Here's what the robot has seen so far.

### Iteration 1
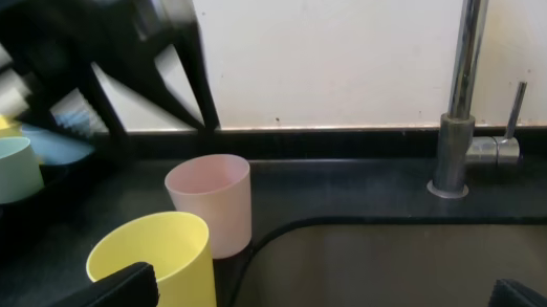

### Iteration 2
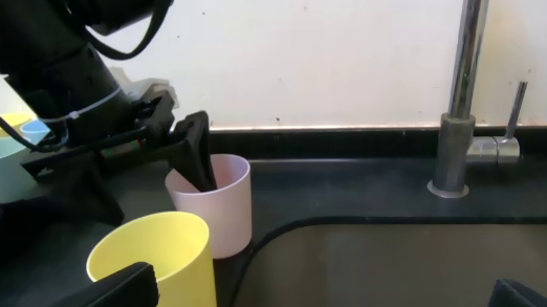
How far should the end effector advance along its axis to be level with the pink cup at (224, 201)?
Approx. 182 millimeters.
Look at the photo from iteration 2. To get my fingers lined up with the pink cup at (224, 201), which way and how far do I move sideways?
Should be 90 millimeters to the left.
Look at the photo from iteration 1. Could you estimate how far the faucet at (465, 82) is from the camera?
It's roughly 354 millimeters from the lens.
